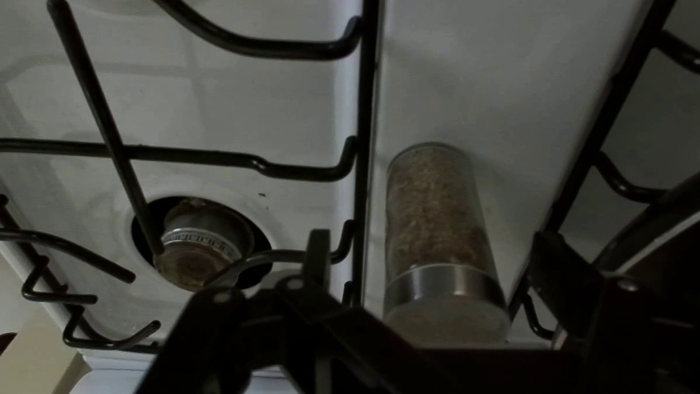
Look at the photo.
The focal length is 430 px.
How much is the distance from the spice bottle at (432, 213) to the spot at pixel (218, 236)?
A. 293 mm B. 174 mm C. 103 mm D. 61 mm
B. 174 mm
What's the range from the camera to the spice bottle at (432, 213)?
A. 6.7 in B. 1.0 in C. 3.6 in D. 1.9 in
A. 6.7 in
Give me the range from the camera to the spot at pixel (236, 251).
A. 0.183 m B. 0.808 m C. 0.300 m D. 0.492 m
C. 0.300 m
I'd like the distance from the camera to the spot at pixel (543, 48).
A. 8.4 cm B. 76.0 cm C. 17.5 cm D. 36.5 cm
C. 17.5 cm
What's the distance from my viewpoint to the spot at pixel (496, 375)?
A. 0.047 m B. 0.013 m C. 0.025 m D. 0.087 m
D. 0.087 m
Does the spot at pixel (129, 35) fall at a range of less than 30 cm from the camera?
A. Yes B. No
A. Yes
